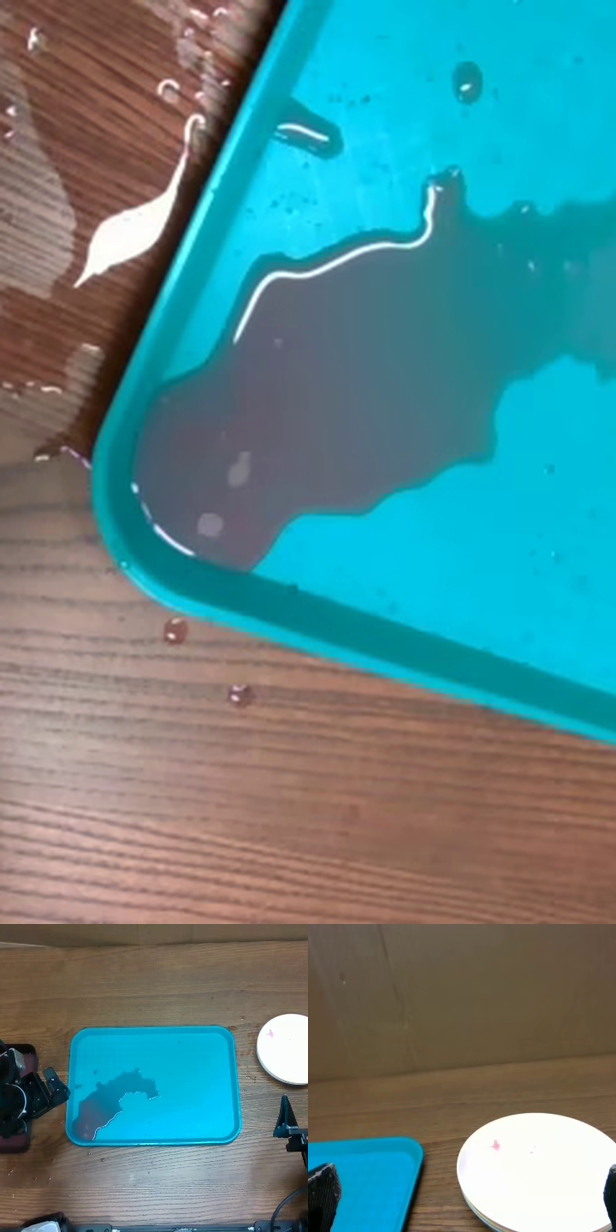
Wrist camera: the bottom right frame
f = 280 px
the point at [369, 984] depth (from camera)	56.7cm
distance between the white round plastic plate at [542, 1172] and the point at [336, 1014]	52.7cm
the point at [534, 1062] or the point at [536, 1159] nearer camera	the point at [536, 1159]
